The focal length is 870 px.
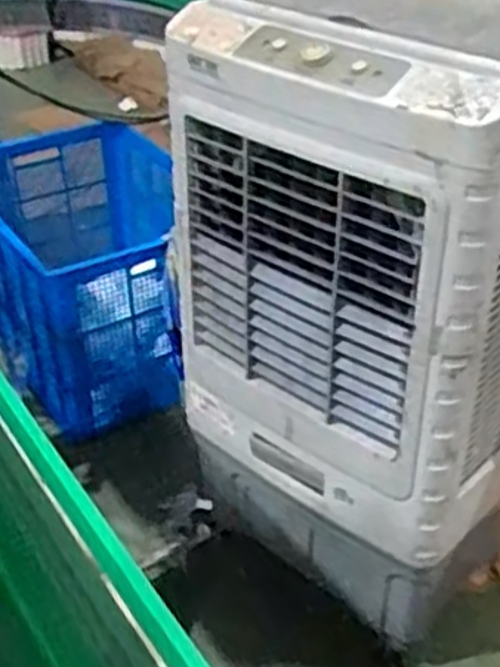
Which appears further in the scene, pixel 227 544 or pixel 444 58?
pixel 227 544

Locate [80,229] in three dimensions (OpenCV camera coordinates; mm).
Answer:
(-509, -313, 2655)

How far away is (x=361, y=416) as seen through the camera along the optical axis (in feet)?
4.418

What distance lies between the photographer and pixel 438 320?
1.154 m

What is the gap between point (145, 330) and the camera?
2104mm

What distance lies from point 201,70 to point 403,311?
1.475ft

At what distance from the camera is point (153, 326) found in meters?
2.100

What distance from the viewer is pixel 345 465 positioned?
143.8 centimetres

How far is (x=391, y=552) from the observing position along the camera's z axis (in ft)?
4.766

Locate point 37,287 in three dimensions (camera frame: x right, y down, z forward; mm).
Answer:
(-492, -108, 2058)

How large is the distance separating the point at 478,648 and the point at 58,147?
1.610 m

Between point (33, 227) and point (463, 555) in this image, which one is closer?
point (463, 555)

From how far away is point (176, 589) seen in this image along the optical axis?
1779mm

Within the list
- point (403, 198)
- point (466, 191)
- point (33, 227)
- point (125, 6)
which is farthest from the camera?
point (33, 227)

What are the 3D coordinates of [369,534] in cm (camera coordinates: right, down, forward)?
(20.2, 34.0, 147.9)

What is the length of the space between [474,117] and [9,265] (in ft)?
4.494

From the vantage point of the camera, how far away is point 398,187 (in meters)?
1.155

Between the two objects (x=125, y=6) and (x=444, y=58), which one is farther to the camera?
(x=125, y=6)

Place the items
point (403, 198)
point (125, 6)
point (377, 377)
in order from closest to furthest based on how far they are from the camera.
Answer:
1. point (403, 198)
2. point (377, 377)
3. point (125, 6)

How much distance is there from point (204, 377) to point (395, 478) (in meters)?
0.418

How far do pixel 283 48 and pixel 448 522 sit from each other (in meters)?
0.782

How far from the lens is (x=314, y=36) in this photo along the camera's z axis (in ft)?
3.879

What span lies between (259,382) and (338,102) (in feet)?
1.747
